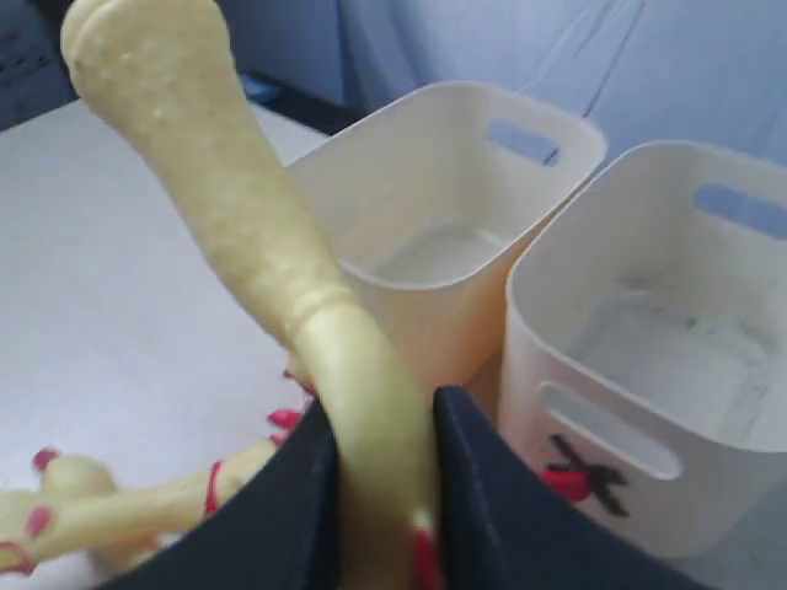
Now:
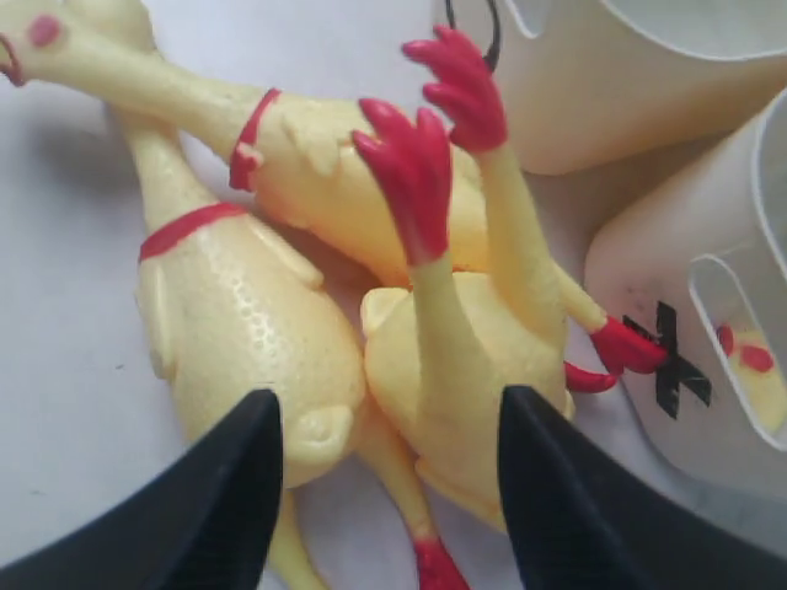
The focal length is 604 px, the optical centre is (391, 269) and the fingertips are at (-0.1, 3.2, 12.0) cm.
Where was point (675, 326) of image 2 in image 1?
[569, 447]
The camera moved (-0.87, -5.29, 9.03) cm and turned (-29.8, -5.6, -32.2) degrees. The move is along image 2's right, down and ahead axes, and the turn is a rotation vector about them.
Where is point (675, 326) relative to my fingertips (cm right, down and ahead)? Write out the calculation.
Match in image 1: (569, 447)
Lens distortion: small
Without the rotation = (569, 447) rotated by (29.8, 5.6, 32.2) degrees = (587, 225)
Parallax in y = 225 - 326 = -101 px
Pixels from centre = 225 - 269 = -44 px
Depth = (focal length · move down - pixels from centre · move ahead) / parallax = (604 · (-5.29) - (-44) · 9.03) / (-101) = (-3195.16 - (-397.32)) / (-101) = -2797.84 / (-101) = 27.7 cm
Right of the camera = (x - centre x) · depth / focal length = (675 - 391) · 27.7 / 604 = 13.0 cm
Down from the camera = (y - centre y) · depth / focal length = (326 - 269) · 27.7 / 604 = 2.6 cm
From the fingertips = (right, down, depth) - fingertips = (13.0, 2.6, 27.7) - (-0.1, 3.2, 12.0) = (13.1, -0.6, 15.7) cm
Would the fingertips close on that exact spot? no
